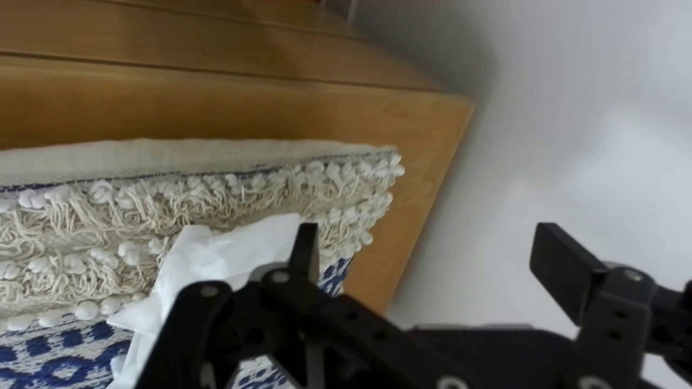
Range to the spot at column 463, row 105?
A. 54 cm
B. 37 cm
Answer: A.
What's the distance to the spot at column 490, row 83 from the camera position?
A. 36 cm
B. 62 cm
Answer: B.
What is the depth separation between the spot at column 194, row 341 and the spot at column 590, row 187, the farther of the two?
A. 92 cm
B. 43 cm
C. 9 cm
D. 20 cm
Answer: B.
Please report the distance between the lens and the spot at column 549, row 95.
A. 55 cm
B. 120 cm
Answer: A.
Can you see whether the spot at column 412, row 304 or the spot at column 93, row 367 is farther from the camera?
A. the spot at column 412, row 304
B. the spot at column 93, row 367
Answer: A.
